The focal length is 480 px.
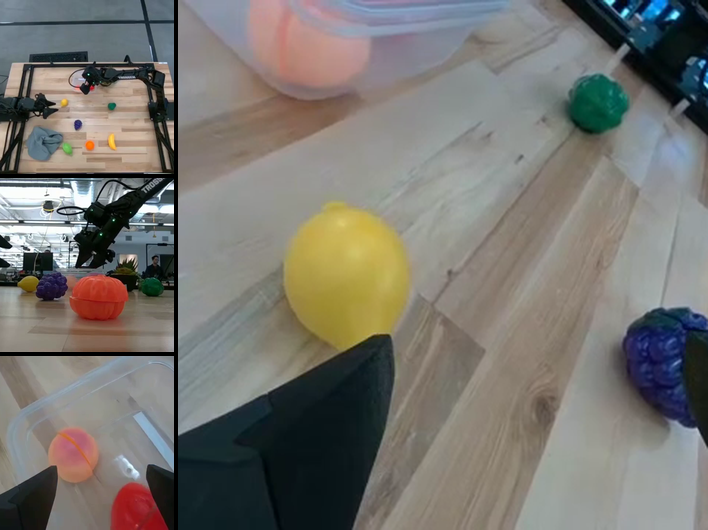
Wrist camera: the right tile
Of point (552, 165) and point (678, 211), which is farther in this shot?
point (678, 211)

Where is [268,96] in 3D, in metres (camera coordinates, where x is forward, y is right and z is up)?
(0.242, -0.085, 0.082)

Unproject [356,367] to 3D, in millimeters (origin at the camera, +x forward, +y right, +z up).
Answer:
(89, -16, -19)

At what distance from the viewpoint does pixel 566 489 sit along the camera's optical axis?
0.194 m

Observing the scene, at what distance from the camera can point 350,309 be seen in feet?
0.515

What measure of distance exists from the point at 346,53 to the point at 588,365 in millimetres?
192

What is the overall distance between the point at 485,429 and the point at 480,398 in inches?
0.51

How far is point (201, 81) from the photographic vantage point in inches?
8.93

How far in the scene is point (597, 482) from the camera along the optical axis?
0.203 metres

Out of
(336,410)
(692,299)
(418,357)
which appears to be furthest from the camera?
(692,299)

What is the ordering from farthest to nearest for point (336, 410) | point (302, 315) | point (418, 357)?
point (418, 357) → point (302, 315) → point (336, 410)

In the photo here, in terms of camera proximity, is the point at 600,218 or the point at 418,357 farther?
the point at 600,218

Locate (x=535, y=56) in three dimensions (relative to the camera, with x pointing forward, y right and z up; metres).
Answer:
(0.456, 0.090, 0.202)

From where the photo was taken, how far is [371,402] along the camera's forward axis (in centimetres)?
9.3

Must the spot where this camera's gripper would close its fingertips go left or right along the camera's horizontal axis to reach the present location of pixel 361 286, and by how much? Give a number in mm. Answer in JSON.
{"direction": "left", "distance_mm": 47}

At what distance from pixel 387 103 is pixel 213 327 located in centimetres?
17.5

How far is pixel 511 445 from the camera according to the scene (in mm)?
194

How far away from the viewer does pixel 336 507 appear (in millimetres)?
80

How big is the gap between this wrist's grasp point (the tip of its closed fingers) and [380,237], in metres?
0.081

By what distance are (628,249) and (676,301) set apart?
1.99 inches

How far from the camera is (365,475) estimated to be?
0.093 meters

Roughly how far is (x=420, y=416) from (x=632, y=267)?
20.7 centimetres

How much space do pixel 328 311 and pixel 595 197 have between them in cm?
25.7

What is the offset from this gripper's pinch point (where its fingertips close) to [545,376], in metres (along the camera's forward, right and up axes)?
(0.117, 0.028, -0.033)

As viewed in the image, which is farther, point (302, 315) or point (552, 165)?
point (552, 165)

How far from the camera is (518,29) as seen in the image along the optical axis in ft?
1.546

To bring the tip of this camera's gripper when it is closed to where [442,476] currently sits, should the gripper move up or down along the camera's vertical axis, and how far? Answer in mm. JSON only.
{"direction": "down", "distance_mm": 56}
